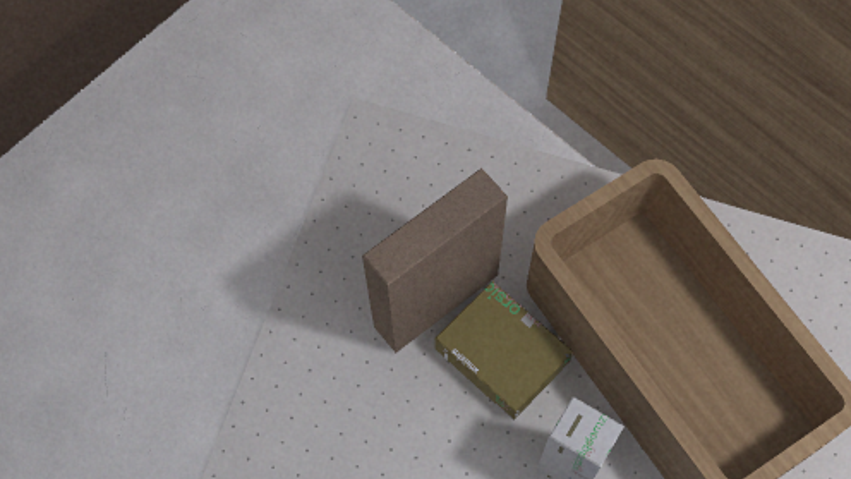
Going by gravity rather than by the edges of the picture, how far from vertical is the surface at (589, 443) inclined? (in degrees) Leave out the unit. 90
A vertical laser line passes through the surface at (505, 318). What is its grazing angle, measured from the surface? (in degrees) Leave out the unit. 90
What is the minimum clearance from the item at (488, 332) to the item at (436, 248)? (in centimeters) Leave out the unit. 0.6
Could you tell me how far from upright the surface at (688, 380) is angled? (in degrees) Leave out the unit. 90
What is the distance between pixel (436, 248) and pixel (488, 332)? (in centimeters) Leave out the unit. 9.4
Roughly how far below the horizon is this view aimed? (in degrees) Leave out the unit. 66
